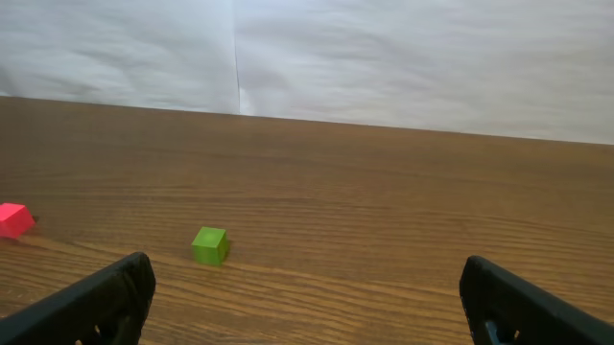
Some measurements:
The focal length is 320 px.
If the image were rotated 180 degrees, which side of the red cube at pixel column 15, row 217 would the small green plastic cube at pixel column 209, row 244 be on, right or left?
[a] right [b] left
b
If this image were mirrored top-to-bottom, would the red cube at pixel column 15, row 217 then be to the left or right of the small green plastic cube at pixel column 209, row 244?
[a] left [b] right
a
